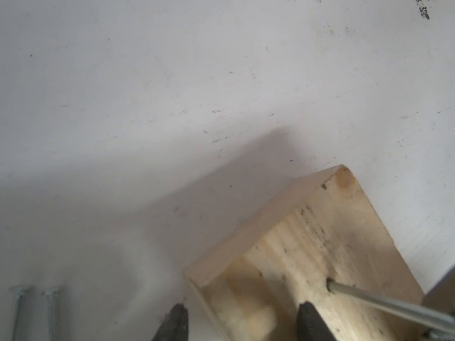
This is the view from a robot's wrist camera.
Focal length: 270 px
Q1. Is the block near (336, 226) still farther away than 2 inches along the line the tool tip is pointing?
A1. No

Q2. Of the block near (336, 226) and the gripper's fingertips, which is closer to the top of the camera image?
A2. The block near (336, 226)

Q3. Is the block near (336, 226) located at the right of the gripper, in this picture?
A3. Yes

